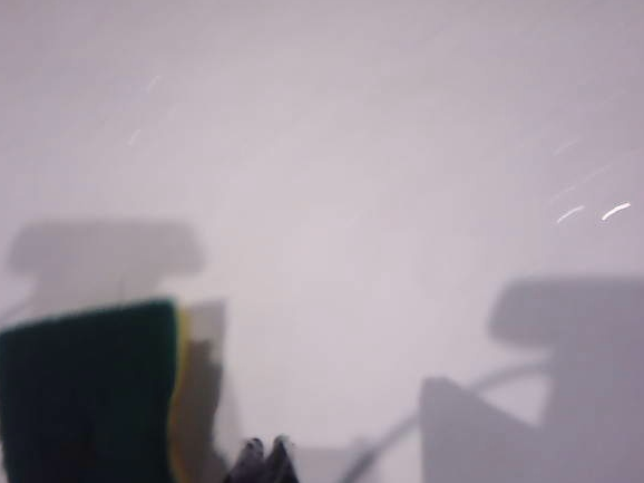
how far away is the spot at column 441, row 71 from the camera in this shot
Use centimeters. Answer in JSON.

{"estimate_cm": 26.2}

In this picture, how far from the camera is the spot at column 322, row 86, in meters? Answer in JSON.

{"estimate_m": 0.266}

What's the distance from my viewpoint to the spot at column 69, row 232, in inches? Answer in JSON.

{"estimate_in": 9.7}

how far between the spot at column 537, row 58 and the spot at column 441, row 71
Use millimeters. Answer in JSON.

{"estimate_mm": 48}

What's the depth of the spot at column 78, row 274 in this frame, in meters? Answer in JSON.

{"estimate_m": 0.238}

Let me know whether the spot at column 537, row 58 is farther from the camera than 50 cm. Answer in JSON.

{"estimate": false}

